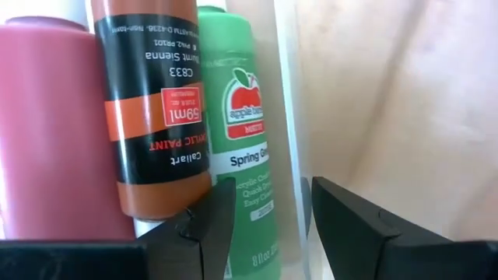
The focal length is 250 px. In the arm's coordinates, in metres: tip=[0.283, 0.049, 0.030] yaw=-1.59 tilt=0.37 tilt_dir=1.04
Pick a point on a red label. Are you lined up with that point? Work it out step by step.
Red label: at (182, 107)
Spot straight below the gripper: (292, 162)
Offset right in the image ≈ -0.029 m
Offset up in the image ≈ 0.034 m
Image right, in the arm's axes = (cos(yaw), sin(yaw)) = (cos(-1.59), sin(-1.59)) = (-0.019, -1.000)
Image up, in the arm's axes = (-sin(yaw), cos(yaw)) = (1.000, -0.019)
Move = offset right · image right + offset up · image up = -0.029 · (-0.019, -1.000) + 0.034 · (1.000, -0.019) = (0.035, 0.028) m
New position = tip + move = (0.283, 0.049) + (0.035, 0.028) = (0.318, 0.077) m
Distance to move = √(0.035² + 0.028²) = 0.045 m
Lined up (within 0.02 m)? 0.045 ≥ 0.02, so no
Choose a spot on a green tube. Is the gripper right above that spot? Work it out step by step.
Green tube: at (234, 111)
Spot straight below the gripper: (292, 162)
Offset right in the image ≈ -0.019 m
Offset up in the image ≈ 0.033 m
Image right, in the arm's axes = (cos(yaw), sin(yaw)) = (cos(-1.59), sin(-1.59)) = (-0.019, -1.000)
Image up, in the arm's axes = (-sin(yaw), cos(yaw)) = (1.000, -0.019)
Move = offset right · image right + offset up · image up = -0.019 · (-0.019, -1.000) + 0.033 · (1.000, -0.019) = (0.033, 0.018) m
New position = tip + move = (0.283, 0.049) + (0.033, 0.018) = (0.316, 0.067) m
Distance to move = √(0.033² + 0.018²) = 0.038 m
Lined up (within 0.02 m)? 0.038 ≥ 0.02, so no
